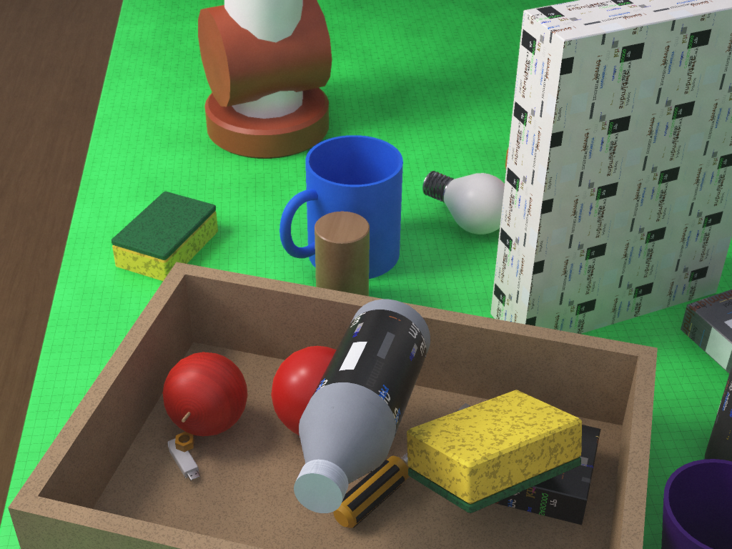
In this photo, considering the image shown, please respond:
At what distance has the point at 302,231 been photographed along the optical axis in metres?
1.006

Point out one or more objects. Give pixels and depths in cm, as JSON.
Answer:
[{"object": "nut", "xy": [184, 445], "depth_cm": 76.3}, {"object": "mug", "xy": [359, 200], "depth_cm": 89.3}]

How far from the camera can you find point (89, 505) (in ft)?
2.390

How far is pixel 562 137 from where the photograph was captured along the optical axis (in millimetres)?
750

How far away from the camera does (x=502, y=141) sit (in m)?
1.142

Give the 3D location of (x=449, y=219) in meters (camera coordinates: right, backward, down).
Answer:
(0.082, -1.025, -0.054)

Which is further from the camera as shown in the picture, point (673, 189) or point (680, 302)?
point (680, 302)

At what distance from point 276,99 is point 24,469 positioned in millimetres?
490

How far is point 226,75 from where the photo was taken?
1054 mm

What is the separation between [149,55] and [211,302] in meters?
0.564

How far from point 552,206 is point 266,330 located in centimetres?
24.8

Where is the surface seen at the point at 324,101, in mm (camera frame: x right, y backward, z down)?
(-45, -1137, -188)

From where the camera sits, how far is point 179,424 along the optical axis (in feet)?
2.502

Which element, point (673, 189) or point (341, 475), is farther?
point (673, 189)

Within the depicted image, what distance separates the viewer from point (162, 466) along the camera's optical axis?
0.766m

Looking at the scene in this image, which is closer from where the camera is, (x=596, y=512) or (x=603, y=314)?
(x=596, y=512)

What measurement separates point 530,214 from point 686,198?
0.463ft

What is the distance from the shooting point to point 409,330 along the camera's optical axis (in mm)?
730
